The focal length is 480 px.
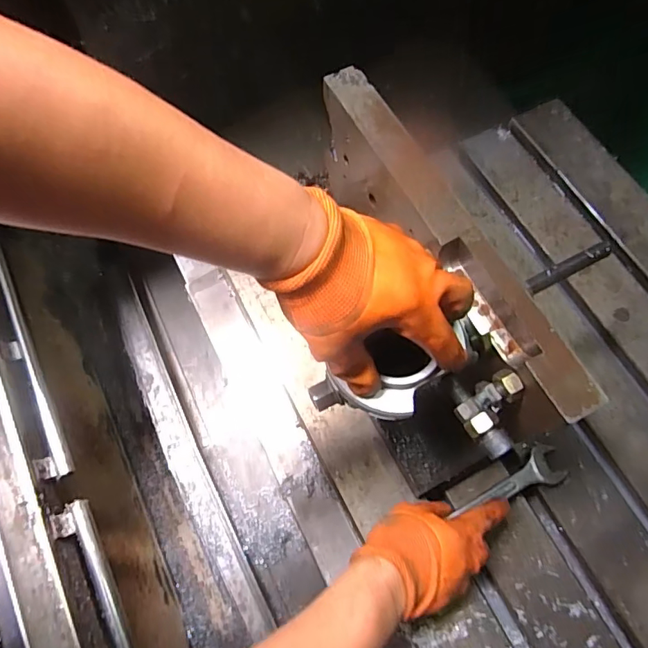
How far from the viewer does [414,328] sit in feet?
1.068

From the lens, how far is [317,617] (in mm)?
370

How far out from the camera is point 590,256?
0.464m

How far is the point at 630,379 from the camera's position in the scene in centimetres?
61.0

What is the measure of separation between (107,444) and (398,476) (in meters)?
0.695

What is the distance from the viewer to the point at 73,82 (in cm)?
20.3

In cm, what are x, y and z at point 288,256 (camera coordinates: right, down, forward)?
(-2.0, -3.8, 27.6)

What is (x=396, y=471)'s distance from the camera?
58.0 centimetres

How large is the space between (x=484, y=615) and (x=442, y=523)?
0.545ft

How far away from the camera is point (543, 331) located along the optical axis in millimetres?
391

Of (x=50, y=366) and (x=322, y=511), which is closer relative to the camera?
(x=322, y=511)

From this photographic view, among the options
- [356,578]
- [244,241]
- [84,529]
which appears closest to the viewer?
[244,241]

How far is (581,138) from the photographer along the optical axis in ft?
2.465

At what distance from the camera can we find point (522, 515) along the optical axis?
571 millimetres

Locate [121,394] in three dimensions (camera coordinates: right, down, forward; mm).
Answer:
(-458, 159, 1096)

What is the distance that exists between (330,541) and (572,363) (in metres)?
0.392

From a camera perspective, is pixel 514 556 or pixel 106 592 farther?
pixel 106 592

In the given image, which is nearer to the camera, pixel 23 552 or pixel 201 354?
pixel 23 552

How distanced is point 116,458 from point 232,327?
36.6 centimetres

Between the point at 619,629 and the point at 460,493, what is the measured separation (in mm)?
216

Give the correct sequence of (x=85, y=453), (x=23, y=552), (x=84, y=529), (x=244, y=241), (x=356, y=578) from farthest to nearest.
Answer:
(x=85, y=453)
(x=84, y=529)
(x=23, y=552)
(x=356, y=578)
(x=244, y=241)

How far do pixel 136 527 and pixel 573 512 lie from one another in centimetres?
78.9

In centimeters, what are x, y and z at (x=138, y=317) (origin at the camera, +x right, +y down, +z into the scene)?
(-40.5, -1.4, 105.6)
